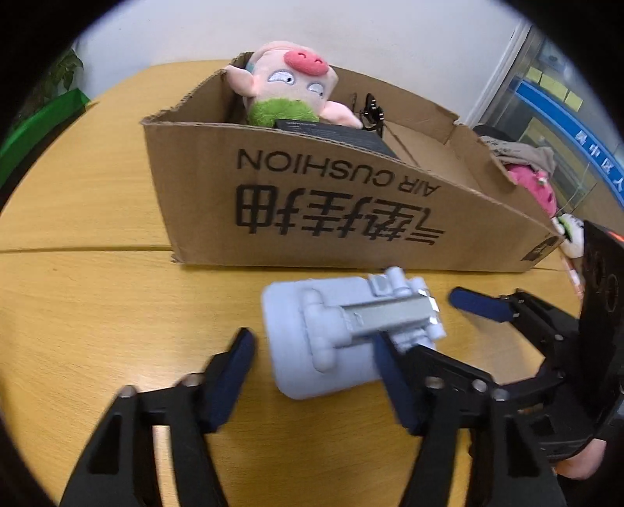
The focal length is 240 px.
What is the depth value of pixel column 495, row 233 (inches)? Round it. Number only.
6
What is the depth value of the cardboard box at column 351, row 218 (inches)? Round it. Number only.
5
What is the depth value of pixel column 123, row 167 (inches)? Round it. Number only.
6
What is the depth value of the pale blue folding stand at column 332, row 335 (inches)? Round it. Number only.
5
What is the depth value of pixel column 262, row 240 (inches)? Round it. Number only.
5
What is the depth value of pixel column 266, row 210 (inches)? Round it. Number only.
4
